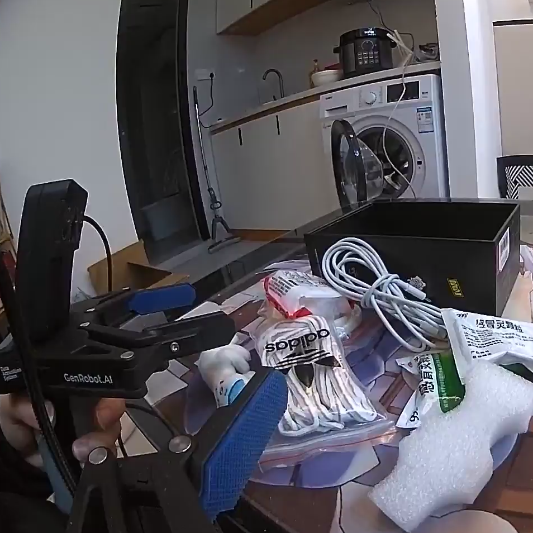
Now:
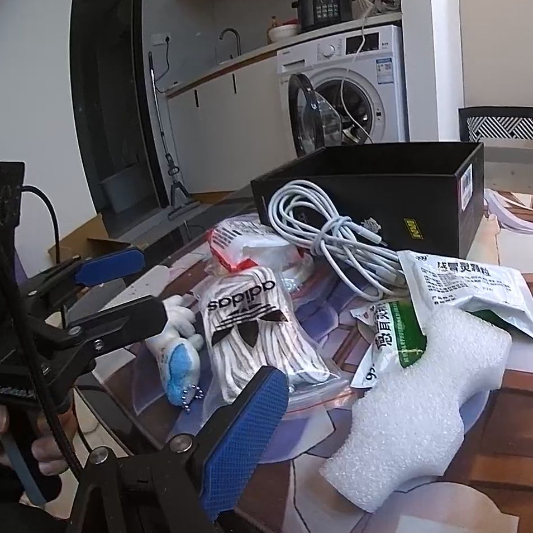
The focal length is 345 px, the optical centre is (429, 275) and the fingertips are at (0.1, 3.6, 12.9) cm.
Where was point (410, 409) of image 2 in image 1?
[448, 447]
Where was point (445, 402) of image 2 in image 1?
[478, 442]
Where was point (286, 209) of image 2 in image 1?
[339, 263]
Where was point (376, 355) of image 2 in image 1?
[419, 400]
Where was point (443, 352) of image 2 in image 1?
[479, 400]
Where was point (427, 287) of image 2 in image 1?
[466, 342]
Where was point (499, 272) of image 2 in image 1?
[531, 329]
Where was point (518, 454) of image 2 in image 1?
out of view
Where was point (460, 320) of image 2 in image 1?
[494, 373]
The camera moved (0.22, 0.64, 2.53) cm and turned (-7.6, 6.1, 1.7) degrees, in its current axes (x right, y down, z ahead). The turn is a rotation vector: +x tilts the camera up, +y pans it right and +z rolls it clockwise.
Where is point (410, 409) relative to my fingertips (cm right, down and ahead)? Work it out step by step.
Match in image 1: (448, 447)
Lens distortion: too large to triangulate
Depth by eye ~ 11.9 cm
Right of the camera ~ -0.7 cm
Down from the camera ~ 4.9 cm
From the fingertips = (right, down, depth) - fingertips = (-0.7, 4.9, 11.9) - (0.1, 3.6, 12.9) = (-0.8, 1.3, -1.0) cm
Would closing now pinch that exact spot? yes
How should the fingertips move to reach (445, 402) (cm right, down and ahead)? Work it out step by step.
Match in image 1: (478, 442)
Lens distortion: too large to triangulate
Depth by eye ~ 12.1 cm
Right of the camera ~ 0.6 cm
Down from the camera ~ 4.7 cm
From the fingertips = (right, down, depth) - fingertips = (0.6, 4.7, 12.1) - (0.1, 3.6, 12.9) = (0.5, 1.1, -0.8) cm
Would closing now pinch that exact spot? yes
